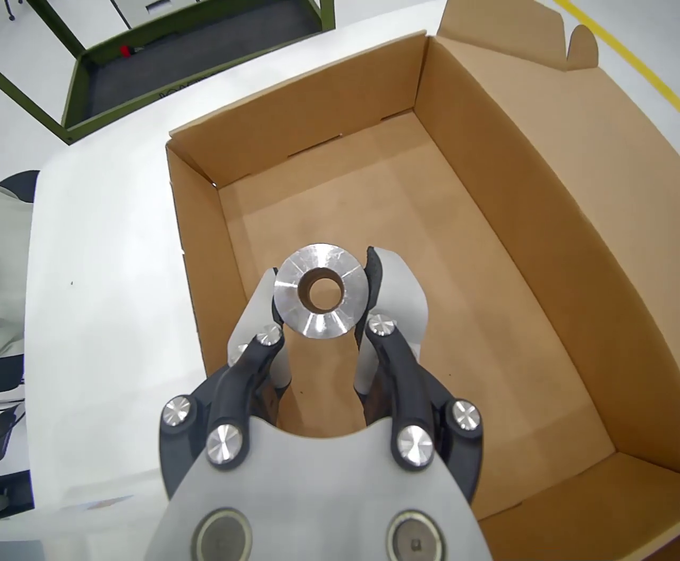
the camera and point (116, 367) less than 5 inches apart? Nope
What distance separates point (151, 292) from the camera? Report lengths in inches. Approx. 8.8 inches
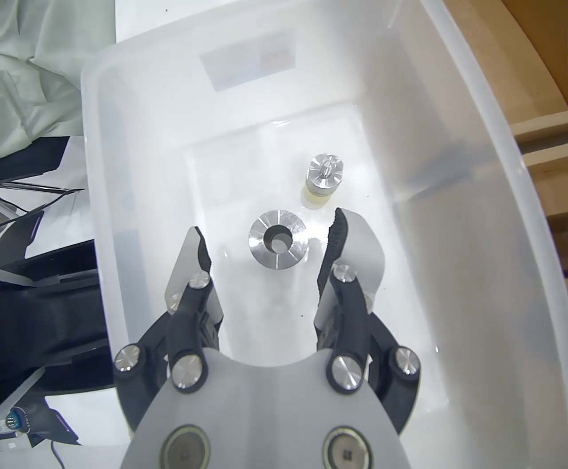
the camera and point (292, 309) less than 3.3 inches apart? Nope
What distance separates point (141, 308) from the camera? Report lengths in inches. Approx. 4.4 inches
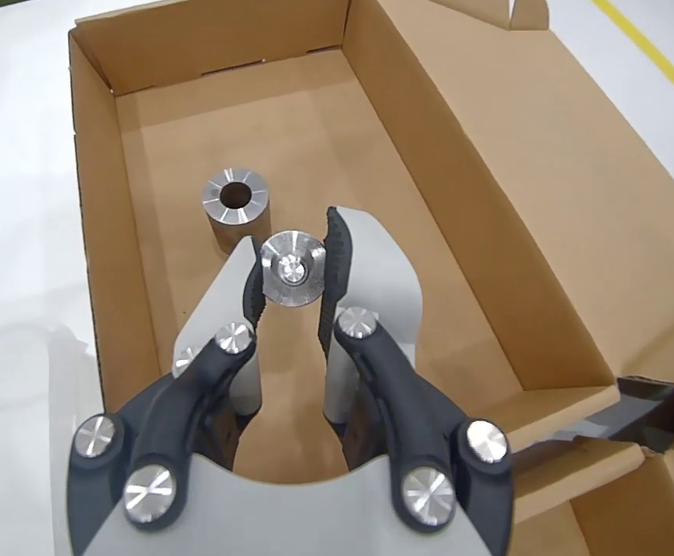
the camera and the hollow silver metal cylinder at (234, 204) less than 4 inches apart? Nope
What distance separates the open brown cardboard box at (488, 220) from the camera? Report lengths in inches. Approx. 8.5 inches
